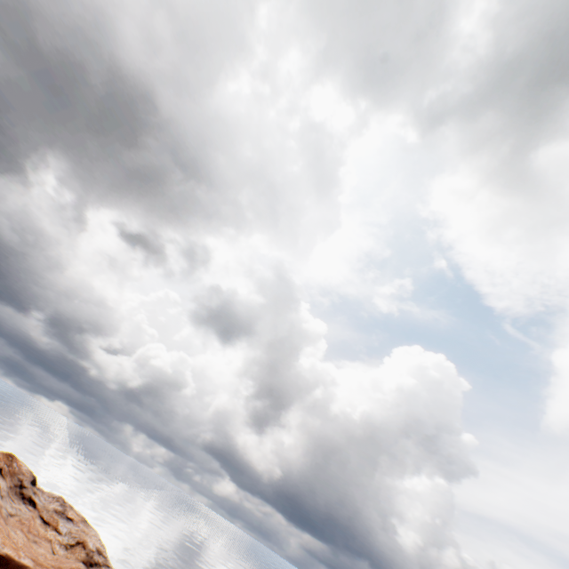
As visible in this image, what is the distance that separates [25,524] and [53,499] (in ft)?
25.2

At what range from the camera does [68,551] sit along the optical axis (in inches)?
1457

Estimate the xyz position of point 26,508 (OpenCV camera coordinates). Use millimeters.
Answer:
(-32539, 28283, 35844)

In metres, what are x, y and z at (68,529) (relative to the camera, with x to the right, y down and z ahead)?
(-30.13, 34.09, 39.59)

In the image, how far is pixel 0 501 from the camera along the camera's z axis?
3109cm

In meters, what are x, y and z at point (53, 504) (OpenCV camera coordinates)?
(-32.59, 31.08, 40.19)

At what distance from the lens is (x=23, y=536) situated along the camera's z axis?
31.2 meters

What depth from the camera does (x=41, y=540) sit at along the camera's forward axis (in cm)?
3391

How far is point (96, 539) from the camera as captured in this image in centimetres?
4238

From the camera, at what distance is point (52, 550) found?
34938 mm

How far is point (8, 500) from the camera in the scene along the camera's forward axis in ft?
111

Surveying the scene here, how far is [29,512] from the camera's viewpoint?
1412 inches

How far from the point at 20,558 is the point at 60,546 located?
53.2 feet

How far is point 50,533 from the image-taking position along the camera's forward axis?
119 ft

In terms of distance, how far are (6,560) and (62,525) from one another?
781 inches

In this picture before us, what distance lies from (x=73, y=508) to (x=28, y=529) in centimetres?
1101

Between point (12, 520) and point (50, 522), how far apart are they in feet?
24.0
